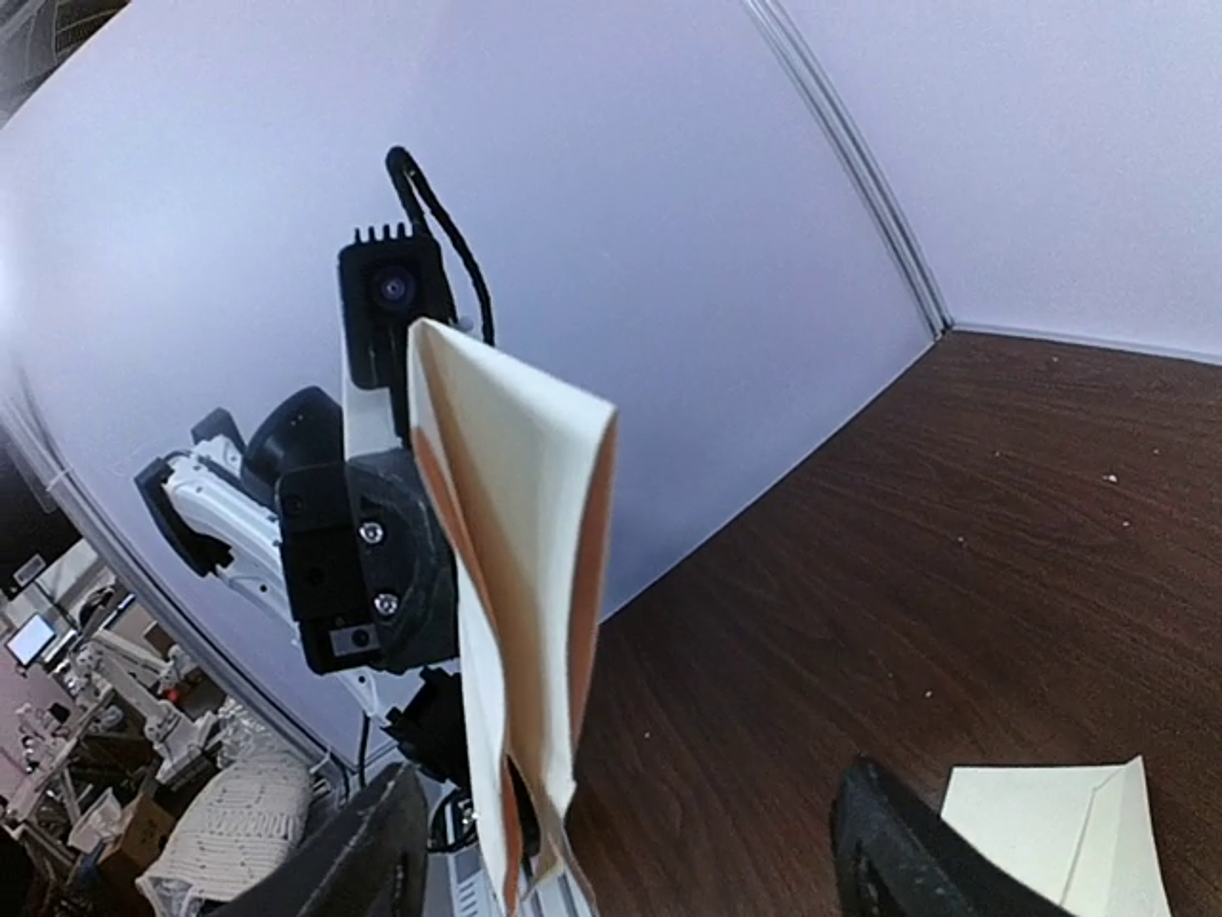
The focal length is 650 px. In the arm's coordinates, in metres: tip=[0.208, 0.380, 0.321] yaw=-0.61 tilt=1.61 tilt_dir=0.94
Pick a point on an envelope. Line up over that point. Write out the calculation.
Envelope: pixel (1066, 830)
Where the gripper would land: (630, 801)
Error right in the picture ≈ 0.087 m
Error up in the picture ≈ 0.100 m, ignoring height (the point only appears below the landing spot because of the viewpoint)
Picture right, in the arm's axes = (cos(yaw), sin(yaw)) = (cos(-0.61), sin(-0.61)) = (0.820, -0.573)
Picture up, in the arm's axes = (-sin(yaw), cos(yaw)) = (0.573, 0.820)
Move = error right × picture right + error up × picture up = 0.087 × (0.820, -0.573) + 0.100 × (0.573, 0.820) = (0.129, 0.032) m
New position = tip + move = (0.208, 0.380) + (0.129, 0.032) = (0.337, 0.412) m
Distance to move = √(0.129² + 0.032²) = 0.133 m
Lined up already (within 0.02 m)? 0.133 ≥ 0.02, so no
